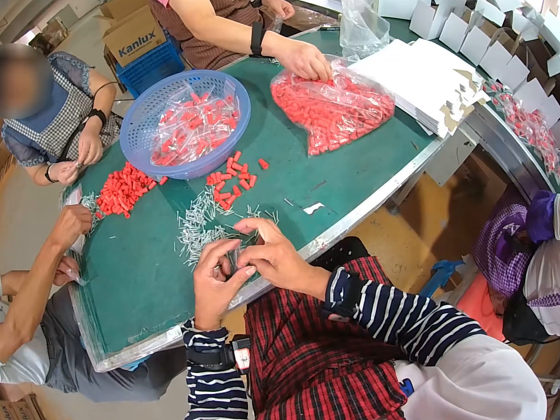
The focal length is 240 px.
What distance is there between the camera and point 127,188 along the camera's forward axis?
1.550ft

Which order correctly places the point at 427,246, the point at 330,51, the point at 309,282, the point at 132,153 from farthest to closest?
1. the point at 427,246
2. the point at 330,51
3. the point at 132,153
4. the point at 309,282

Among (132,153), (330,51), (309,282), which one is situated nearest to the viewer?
(309,282)

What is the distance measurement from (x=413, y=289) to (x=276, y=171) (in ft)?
3.15

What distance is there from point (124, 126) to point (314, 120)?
39.8 cm

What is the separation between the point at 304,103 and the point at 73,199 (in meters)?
0.67

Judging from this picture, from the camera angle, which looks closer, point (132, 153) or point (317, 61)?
point (132, 153)

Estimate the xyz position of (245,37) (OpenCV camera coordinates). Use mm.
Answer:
(-70, -395, 442)

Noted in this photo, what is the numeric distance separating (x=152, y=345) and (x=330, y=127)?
1.820 ft

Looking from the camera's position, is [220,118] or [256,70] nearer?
[220,118]

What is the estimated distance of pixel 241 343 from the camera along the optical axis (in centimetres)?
33.7

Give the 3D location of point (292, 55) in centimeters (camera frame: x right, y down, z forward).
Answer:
(3.3, -33.5, 44.3)

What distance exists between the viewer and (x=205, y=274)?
0.33 m

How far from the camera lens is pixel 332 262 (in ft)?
1.96

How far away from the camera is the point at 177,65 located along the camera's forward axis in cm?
169.7

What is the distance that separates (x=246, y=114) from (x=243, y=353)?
0.42 m

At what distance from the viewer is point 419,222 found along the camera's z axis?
1.11m

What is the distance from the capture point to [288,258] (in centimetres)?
33.4

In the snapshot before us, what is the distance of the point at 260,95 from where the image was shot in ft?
1.82

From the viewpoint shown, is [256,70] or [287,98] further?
[256,70]

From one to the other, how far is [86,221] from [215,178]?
13.03 inches

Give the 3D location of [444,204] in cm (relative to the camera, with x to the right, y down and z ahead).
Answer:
(93.0, -2.1, 111.2)

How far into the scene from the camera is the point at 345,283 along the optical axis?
0.33 meters
